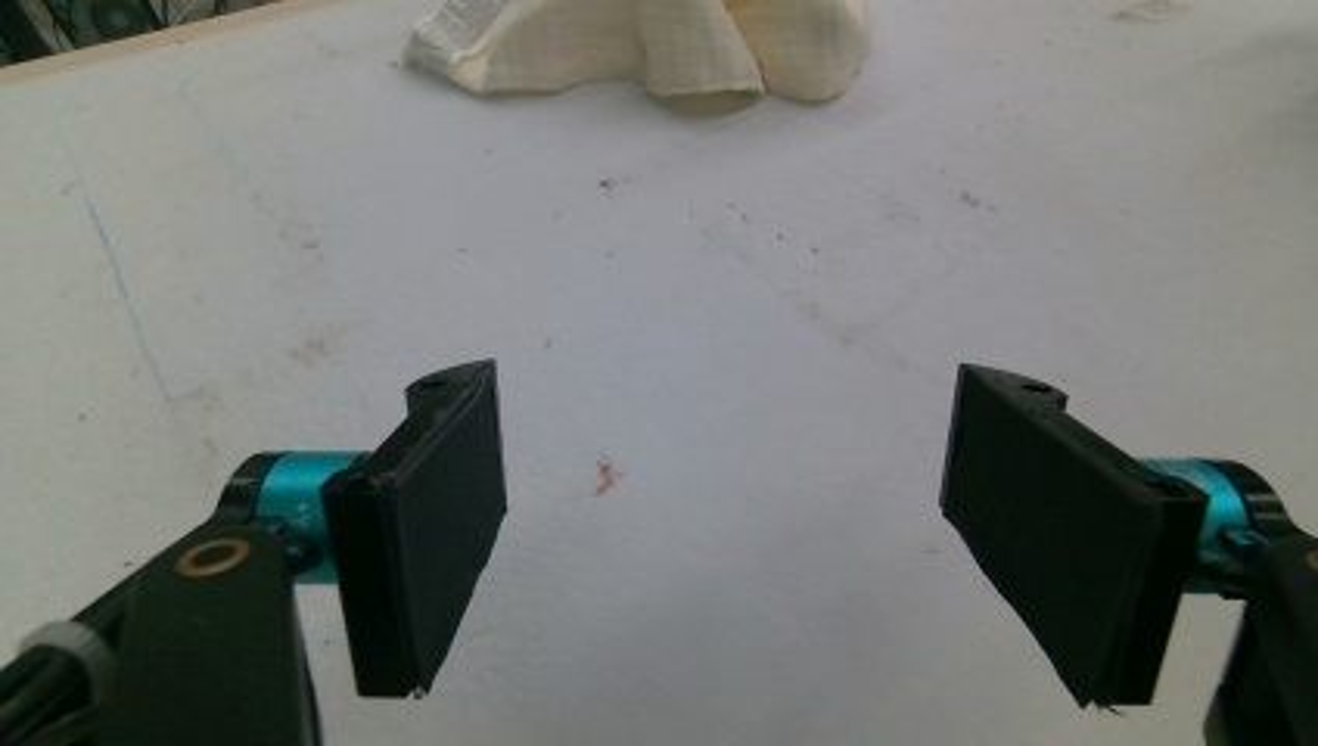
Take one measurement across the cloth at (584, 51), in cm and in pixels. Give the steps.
Physical span ~ 22.3 cm
Endpoints: (405, 51), (865, 51)
Apparent span = 865 - 405 = 460 px
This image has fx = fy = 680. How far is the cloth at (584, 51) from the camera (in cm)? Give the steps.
Depth = focal length * physical span / apparent span = 680 * 22.3 / 460 = 33.0 cm
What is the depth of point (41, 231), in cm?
25.5
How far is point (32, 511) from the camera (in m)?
0.179
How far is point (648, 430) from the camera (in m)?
0.196
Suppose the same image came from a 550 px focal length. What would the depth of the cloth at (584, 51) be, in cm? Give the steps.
Depth = focal length * physical span / apparent span = 550 * 22.3 / 460 = 26.7 cm
